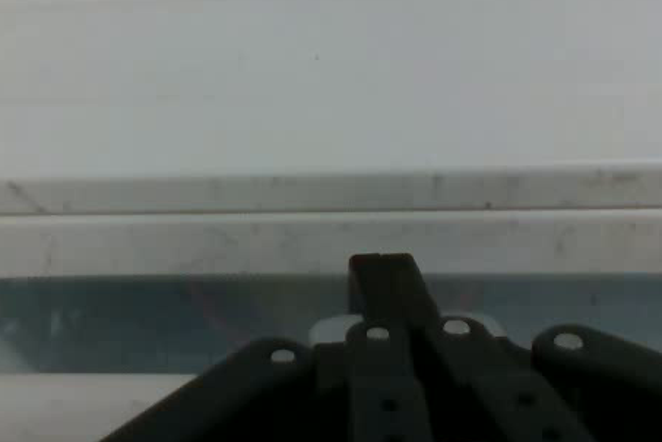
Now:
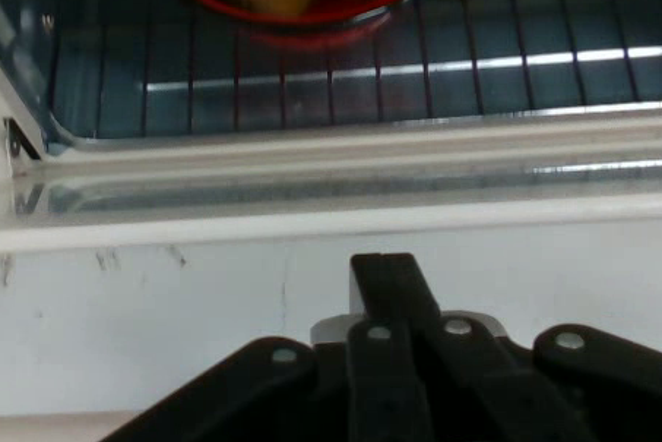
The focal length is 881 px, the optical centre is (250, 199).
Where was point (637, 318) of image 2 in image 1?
out of view
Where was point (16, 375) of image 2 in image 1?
out of view
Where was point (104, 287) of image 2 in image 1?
out of view
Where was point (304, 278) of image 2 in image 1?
out of view
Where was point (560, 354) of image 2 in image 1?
on the gripper
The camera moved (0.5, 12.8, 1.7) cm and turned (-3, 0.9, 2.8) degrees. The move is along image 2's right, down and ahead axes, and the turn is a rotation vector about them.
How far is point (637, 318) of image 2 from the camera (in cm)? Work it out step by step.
Match in image 1: out of view, so can't triangulate
Estimated depth ≈ 38.6 cm
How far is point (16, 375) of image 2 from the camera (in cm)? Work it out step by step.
Match in image 1: out of view, so can't triangulate
Estimated depth ≈ 41.5 cm
